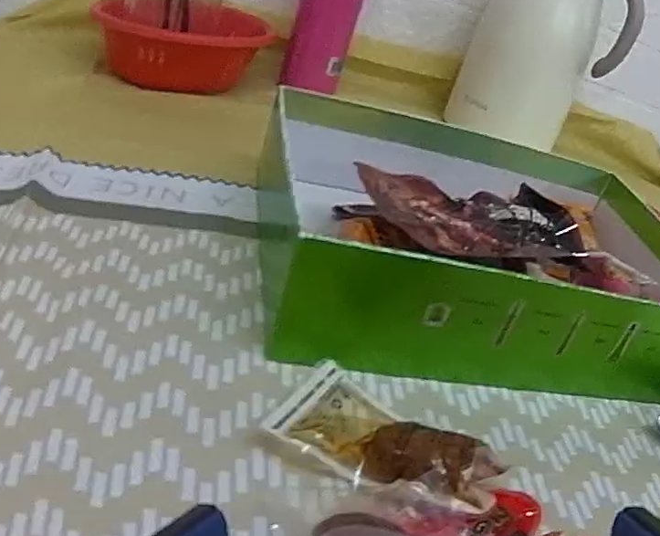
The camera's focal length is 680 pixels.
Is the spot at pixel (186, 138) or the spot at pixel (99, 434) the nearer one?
The spot at pixel (99, 434).

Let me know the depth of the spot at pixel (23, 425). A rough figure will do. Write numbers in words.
Two hundred fifty-one millimetres.

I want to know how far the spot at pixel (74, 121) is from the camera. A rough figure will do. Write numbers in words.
Five hundred seven millimetres.

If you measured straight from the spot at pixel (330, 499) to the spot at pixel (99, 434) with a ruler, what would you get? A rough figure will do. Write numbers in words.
Ninety-eight millimetres.

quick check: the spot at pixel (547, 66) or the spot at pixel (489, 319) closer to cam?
The spot at pixel (489, 319).

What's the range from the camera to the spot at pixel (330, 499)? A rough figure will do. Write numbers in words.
Two hundred sixty-one millimetres.

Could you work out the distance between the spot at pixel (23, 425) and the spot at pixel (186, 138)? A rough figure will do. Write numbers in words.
Three hundred twenty-two millimetres.

